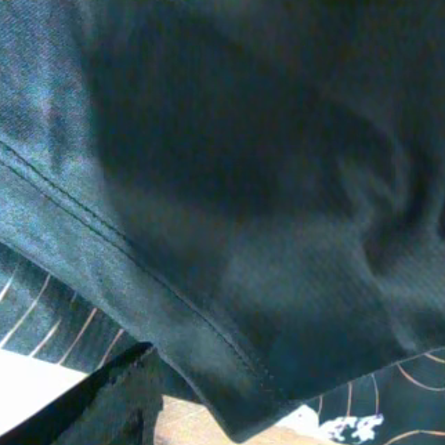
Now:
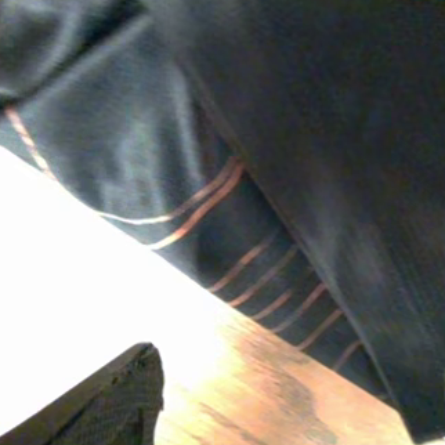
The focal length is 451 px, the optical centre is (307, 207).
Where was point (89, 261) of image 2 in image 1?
out of view
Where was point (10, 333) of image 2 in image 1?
out of view
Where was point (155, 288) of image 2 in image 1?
out of view
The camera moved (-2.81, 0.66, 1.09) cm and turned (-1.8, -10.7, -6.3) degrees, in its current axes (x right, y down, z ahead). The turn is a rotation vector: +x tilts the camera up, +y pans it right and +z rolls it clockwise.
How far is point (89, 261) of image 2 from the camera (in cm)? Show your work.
Same point in image 1: out of view, so can't triangulate
Estimated depth ≈ 12.4 cm
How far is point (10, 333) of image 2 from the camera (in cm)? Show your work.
Same point in image 1: out of view, so can't triangulate
Estimated depth ≈ 13.6 cm
